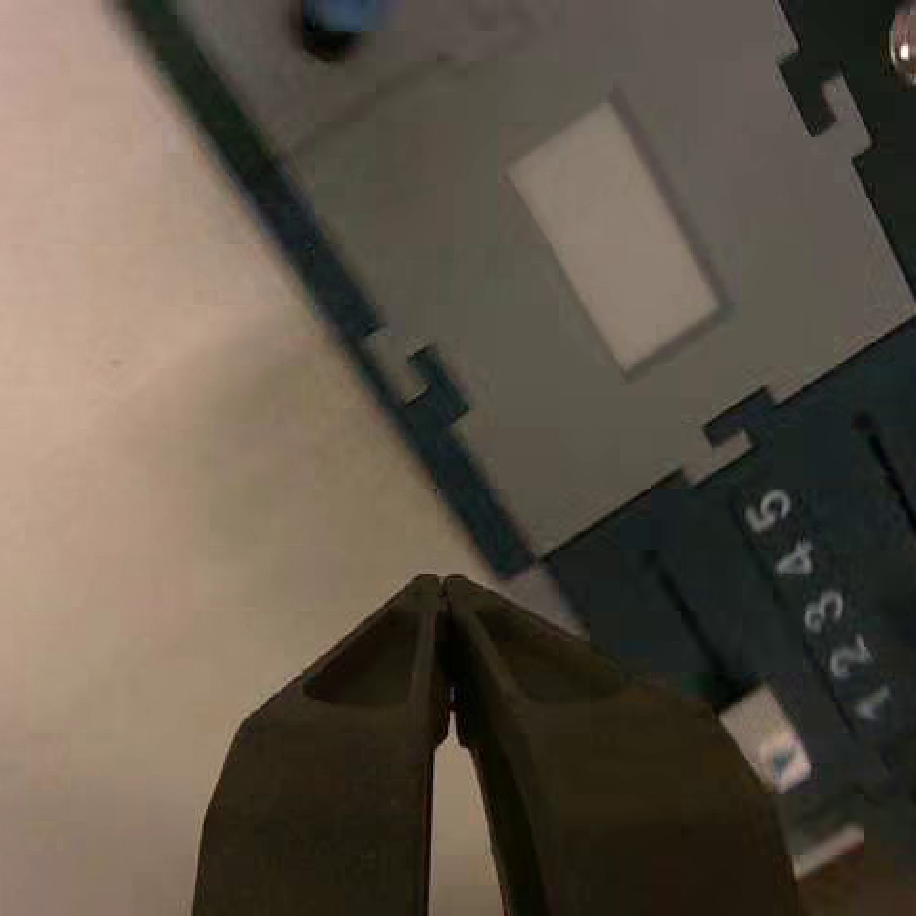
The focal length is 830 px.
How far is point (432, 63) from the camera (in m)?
0.164
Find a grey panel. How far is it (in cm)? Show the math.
Location: (499, 325)
Endpoints: (403, 352), (861, 128)
Apparent span = sqrt((861 - 403)^2 + (352 - 128)^2) = 510 px
Physical span ≈ 10.8 cm
Distance from the camera = focal length * physical span / apparent span = 830 * 10.8 / 510 = 17.6 cm
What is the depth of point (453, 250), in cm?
17.3
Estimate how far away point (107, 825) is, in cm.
29.1
